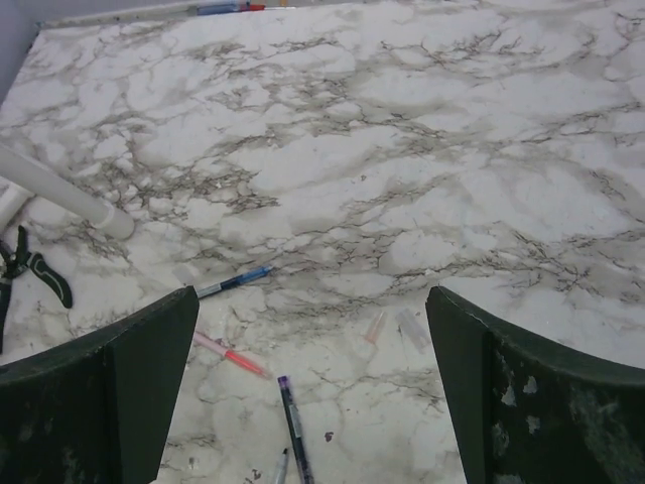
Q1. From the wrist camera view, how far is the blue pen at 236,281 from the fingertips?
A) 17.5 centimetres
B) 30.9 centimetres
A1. B

